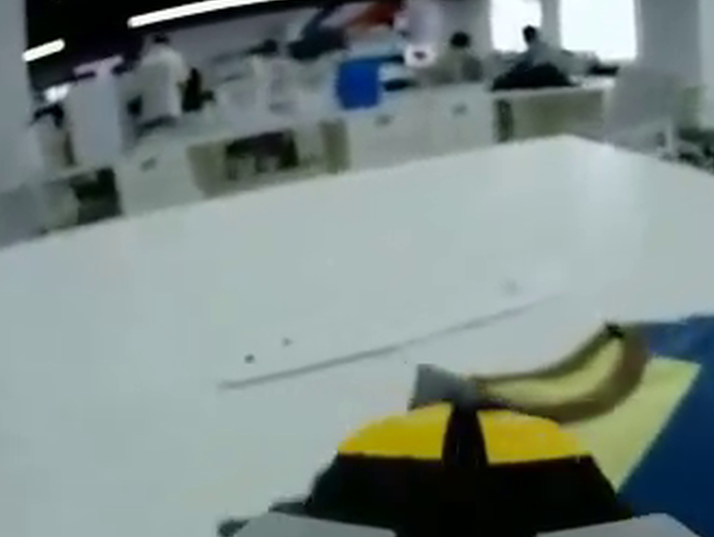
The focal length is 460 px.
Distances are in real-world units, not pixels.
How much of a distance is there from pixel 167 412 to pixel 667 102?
2.642 m

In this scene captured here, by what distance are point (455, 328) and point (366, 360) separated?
7.6 cm

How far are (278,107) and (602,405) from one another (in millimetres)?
2228

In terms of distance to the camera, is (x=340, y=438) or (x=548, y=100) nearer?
(x=340, y=438)

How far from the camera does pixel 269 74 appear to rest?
2.060m

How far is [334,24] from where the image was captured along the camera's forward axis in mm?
5448

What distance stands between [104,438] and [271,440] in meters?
0.136

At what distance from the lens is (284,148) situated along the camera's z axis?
15.061 feet

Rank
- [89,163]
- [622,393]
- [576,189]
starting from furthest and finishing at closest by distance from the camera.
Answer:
1. [89,163]
2. [576,189]
3. [622,393]

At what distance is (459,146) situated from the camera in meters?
2.283

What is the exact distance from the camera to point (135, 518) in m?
0.220

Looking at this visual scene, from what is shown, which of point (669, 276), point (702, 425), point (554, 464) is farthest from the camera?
point (669, 276)

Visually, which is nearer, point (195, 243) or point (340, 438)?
point (340, 438)

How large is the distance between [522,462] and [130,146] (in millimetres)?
2517

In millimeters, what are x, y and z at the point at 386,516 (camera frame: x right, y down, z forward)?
(3, 41, 69)

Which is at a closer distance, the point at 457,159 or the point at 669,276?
the point at 669,276

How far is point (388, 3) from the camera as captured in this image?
5.414 metres

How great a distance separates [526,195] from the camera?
62.3 cm

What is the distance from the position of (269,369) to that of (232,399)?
0.040 meters

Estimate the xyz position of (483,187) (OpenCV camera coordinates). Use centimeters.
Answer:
(19.6, -12.6, 68.7)

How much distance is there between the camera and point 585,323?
0.323 m

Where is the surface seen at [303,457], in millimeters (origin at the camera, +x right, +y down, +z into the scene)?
(-36, 112, 258)

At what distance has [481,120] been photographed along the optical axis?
226.7 centimetres
